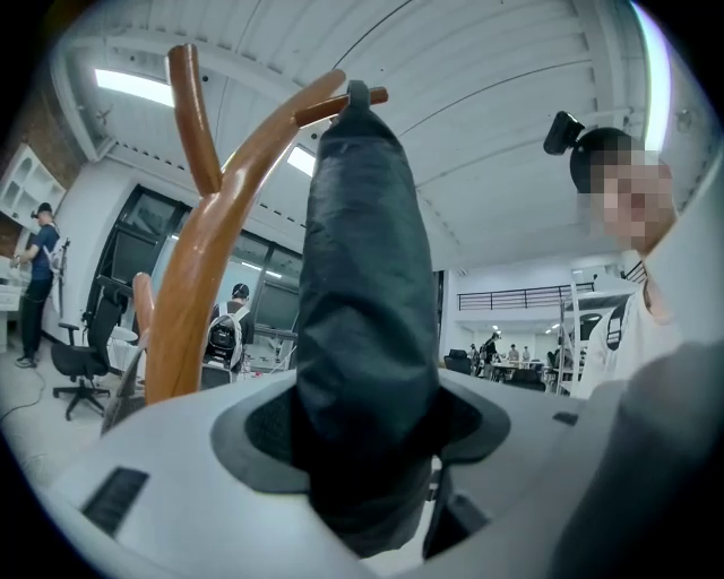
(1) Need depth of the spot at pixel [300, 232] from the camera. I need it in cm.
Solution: From the viewpoint of this photo, the spot at pixel [300, 232] is 249 centimeters away.
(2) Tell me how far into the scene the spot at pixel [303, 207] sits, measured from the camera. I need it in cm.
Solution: The distance between the camera and the spot at pixel [303, 207] comes out to 210 centimeters.
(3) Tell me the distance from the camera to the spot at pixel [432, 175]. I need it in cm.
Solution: The range from the camera to the spot at pixel [432, 175] is 135 centimeters.
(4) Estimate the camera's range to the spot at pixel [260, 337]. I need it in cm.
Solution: In camera coordinates, the spot at pixel [260, 337] has a depth of 252 centimeters.
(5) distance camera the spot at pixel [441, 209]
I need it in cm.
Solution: The spot at pixel [441, 209] appears at a camera distance of 175 centimeters.
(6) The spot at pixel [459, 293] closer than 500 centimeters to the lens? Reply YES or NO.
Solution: NO
